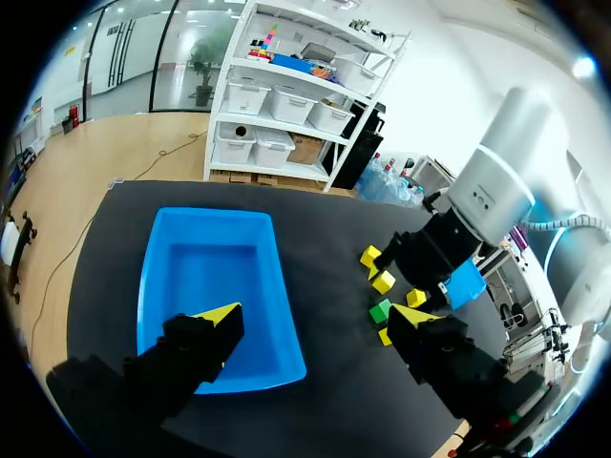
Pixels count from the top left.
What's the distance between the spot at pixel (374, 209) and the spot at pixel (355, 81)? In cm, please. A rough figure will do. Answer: It comes to 120 centimeters.
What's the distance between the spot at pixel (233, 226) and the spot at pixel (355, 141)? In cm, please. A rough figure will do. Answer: It comes to 170 centimeters.
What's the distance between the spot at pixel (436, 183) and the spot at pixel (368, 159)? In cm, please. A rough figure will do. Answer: It comes to 157 centimeters.
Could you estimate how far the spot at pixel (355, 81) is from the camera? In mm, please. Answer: It's 1152 millimeters away.
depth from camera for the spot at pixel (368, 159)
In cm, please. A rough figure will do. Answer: Somewhere near 190 centimeters.
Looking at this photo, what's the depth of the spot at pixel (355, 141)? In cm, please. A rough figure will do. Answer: 168 centimeters.
